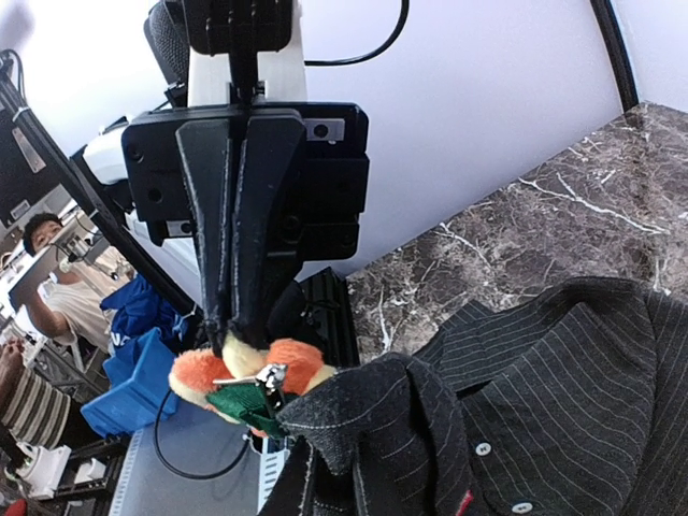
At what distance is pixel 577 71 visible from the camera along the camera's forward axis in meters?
0.52

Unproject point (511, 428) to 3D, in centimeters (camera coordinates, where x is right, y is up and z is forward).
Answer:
(13.6, -13.0, 24.1)

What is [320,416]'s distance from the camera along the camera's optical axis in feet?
0.26

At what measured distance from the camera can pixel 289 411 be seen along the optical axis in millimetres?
78

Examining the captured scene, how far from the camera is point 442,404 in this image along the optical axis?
9.8cm

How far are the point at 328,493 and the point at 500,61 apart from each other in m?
0.65

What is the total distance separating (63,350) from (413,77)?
380.6 cm

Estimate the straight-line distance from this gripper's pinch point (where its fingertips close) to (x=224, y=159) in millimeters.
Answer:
92

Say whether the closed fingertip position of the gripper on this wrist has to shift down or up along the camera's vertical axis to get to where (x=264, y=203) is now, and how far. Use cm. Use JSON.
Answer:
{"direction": "up", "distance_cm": 6.8}

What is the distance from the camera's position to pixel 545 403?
24.2 cm

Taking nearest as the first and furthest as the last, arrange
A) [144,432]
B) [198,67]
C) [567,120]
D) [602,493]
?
[198,67], [602,493], [567,120], [144,432]

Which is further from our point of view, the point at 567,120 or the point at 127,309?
the point at 127,309

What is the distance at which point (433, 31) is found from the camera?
0.49 meters

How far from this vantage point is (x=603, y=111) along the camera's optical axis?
554 millimetres

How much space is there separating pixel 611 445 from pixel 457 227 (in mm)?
428

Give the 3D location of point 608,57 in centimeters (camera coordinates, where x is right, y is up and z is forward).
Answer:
(54.1, 39.6, 50.9)

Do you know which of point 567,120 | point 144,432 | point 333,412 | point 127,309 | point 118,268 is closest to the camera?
point 333,412

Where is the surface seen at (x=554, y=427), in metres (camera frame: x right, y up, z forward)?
(0.166, -0.127, 0.225)

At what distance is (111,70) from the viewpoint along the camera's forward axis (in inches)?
18.93

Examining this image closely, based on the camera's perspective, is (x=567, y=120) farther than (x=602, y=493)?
Yes

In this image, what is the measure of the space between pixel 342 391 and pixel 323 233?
90 mm

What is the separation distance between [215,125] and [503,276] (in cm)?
41.5

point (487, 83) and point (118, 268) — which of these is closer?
point (487, 83)

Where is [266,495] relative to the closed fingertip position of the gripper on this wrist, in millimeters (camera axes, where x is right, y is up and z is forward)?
(-82, -231, 281)

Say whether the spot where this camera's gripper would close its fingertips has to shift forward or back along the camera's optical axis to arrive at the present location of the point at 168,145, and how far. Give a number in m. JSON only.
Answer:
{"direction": "forward", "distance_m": 0.034}

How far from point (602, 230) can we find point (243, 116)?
0.46m

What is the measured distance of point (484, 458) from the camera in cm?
23.4
